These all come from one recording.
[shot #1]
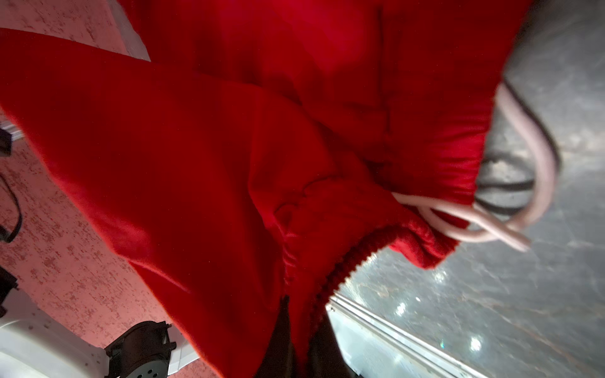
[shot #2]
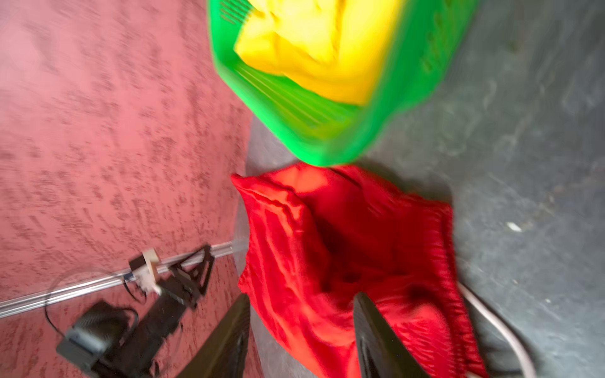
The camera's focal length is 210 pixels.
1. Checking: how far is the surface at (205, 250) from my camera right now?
43.7 cm
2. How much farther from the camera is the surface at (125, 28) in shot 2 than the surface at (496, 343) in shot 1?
16.1 cm
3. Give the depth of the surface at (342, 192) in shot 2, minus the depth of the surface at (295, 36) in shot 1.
11.9 cm
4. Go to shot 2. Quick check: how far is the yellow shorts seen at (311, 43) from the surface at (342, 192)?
15.0 cm
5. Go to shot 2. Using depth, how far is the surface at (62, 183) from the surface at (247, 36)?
49.8 cm
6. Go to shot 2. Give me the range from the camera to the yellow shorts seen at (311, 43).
22.0 cm
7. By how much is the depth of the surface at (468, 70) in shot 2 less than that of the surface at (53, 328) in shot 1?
14.6 cm
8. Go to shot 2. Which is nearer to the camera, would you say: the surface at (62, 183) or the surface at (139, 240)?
the surface at (62, 183)
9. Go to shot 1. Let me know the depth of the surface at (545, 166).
8.9 cm
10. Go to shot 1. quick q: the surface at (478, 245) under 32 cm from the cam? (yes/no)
yes
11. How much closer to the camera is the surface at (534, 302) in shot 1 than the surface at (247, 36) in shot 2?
18.8 cm
